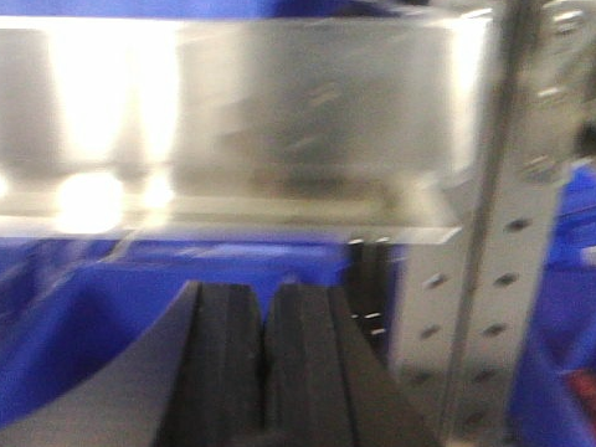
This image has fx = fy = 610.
Estimate the distance from the camera to the point at column 86, row 90. [cm] Number only.

27.3

Depth to the point at column 445, row 368, please. [cm] Number only.

51.7

Not the pixel distance, the real one: how far is the point at column 71, row 78 from the point at column 404, row 379 in cm? Number only.

38.8

Find the distance between the point at column 404, row 379 and the camera. [cm] Number only.

54.3

